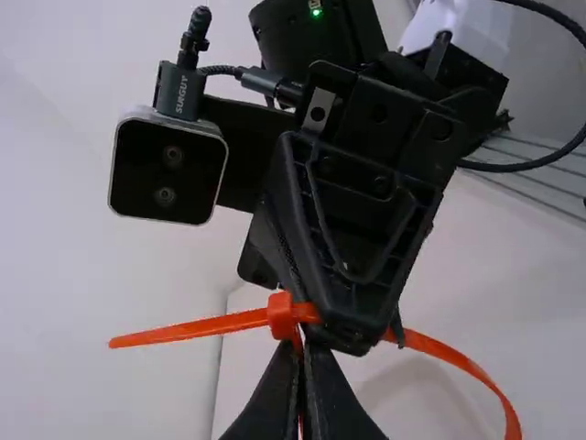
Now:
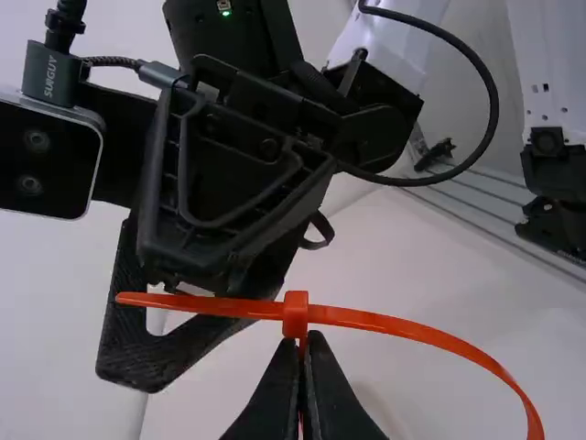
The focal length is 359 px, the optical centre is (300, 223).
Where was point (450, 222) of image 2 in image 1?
[510, 197]
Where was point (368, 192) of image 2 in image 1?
hidden
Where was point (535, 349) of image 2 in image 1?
out of view
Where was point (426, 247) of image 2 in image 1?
[484, 224]
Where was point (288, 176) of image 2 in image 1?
moved
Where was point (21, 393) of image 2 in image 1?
[117, 363]
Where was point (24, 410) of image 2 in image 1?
[121, 377]
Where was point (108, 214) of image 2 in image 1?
hidden
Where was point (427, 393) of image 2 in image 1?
[492, 367]
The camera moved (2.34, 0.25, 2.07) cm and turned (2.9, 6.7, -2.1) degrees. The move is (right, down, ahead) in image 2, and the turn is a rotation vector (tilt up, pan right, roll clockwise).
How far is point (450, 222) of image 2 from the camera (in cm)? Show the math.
Match in image 1: (510, 197)
Lens distortion: small
Without the rotation = (510, 197) rotated by (-2.9, -6.7, 2.1) degrees = (457, 223)
Parallax in x = 457 - 450 = 7 px, too small to triangulate
Estimated depth ~ 66.3 cm
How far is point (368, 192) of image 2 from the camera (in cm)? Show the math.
Match in image 1: hidden, so can't triangulate
Estimated depth ~ 93.8 cm
